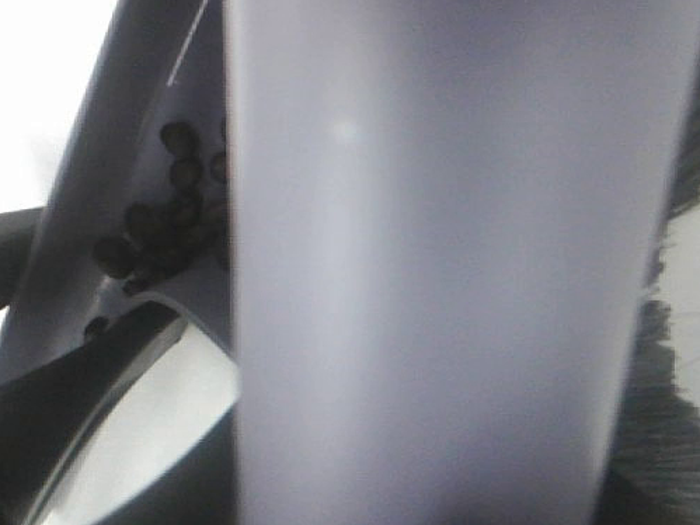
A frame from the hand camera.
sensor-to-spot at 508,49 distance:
0.055 m
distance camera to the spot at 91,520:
0.245 m
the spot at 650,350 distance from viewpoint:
0.133 m
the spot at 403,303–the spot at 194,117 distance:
0.125 m
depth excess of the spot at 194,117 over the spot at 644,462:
0.032 m
